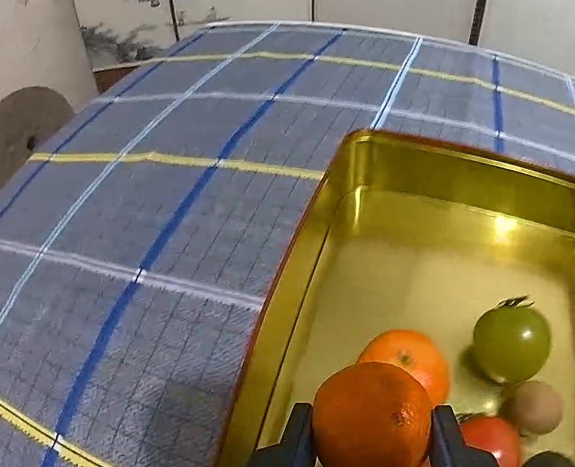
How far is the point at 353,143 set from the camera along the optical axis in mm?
224

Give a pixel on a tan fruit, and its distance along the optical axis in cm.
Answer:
[534,405], 13.0 cm

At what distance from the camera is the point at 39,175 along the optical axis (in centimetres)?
34.3

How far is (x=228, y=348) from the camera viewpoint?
19.2 centimetres

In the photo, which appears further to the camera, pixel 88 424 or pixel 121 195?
pixel 121 195

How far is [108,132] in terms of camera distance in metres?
0.370

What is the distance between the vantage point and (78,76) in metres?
1.463

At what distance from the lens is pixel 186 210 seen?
0.881 ft

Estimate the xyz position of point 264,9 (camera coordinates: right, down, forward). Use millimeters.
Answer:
(-100, -682, 1077)

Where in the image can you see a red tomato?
(489,443)

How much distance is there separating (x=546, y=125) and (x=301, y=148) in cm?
24.0

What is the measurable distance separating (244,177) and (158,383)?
155mm

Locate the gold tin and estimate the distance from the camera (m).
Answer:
[472,176], 0.221 m

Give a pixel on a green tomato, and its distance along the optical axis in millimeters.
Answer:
(512, 341), 143 millimeters

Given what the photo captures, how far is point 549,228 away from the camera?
0.726 feet

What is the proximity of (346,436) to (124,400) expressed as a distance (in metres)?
0.137

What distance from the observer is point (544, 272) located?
0.200 m

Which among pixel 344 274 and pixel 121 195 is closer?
pixel 344 274

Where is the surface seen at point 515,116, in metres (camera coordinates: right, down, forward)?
(0.211, -0.124, 0.331)

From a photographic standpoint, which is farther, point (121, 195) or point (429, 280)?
point (121, 195)

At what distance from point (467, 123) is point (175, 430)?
32.2 centimetres
